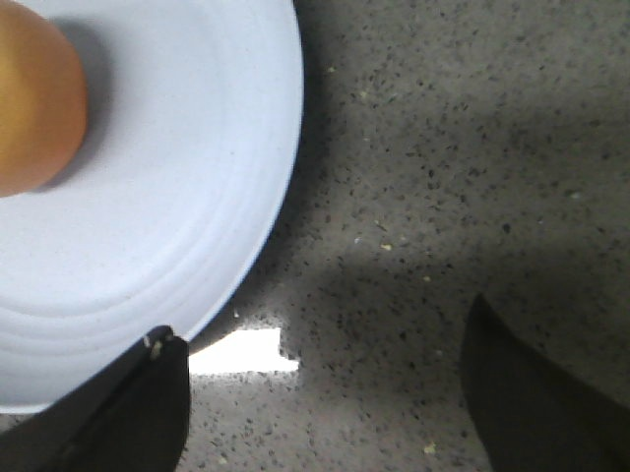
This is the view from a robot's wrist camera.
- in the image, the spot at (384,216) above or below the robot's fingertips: above
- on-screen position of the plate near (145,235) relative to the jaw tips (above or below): above
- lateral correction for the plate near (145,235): left
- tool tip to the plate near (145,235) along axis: 9 cm
